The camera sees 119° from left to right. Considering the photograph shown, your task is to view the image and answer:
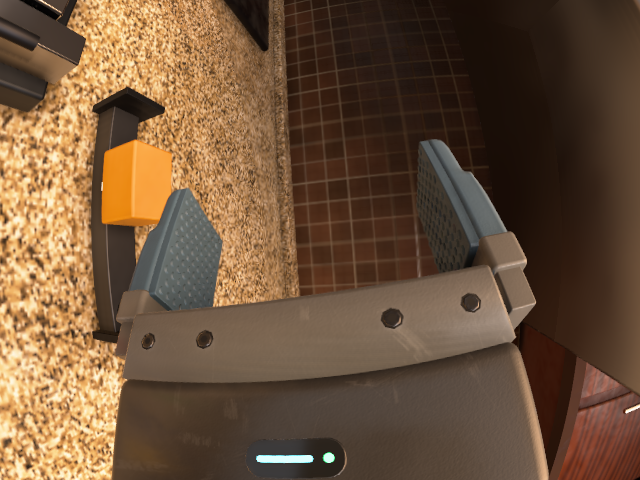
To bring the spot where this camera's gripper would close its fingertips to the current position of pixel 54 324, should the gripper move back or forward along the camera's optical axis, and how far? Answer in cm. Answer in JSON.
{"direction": "forward", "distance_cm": 6.1}

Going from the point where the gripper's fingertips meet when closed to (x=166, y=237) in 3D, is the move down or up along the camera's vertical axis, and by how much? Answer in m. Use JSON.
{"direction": "down", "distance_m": 0.018}

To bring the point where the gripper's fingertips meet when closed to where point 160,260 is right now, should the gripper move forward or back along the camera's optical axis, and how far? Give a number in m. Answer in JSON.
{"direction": "back", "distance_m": 0.034}

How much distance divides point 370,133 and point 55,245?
0.810m

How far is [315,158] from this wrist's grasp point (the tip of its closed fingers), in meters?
0.783

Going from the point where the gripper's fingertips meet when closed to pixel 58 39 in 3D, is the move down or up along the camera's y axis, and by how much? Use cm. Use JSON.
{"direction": "up", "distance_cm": 12.4}

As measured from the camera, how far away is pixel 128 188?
0.223 m

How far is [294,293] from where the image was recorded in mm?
779

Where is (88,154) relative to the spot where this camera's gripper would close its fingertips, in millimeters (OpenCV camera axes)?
(-228, -67, 111)

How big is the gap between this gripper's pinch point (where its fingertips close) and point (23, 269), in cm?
24.3

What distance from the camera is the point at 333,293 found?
6.9 cm

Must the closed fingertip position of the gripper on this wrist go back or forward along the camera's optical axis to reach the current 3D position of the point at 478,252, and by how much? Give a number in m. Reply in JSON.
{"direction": "back", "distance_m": 0.052}

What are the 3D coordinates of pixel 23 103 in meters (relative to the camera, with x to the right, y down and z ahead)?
(-0.239, -0.110, 0.147)

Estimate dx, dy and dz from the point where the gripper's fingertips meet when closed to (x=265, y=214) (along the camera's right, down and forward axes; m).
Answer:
(-0.120, -0.040, 0.568)

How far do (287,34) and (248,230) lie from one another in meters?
0.768

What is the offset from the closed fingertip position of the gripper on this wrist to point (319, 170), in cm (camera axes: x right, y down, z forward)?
(0.4, -18.3, 74.8)

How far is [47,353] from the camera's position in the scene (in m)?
0.177

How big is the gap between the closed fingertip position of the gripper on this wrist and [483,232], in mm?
75

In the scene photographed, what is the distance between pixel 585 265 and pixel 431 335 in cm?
41.7

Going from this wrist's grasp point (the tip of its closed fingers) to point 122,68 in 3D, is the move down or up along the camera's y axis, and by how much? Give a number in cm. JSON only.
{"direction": "up", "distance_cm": 18.5}
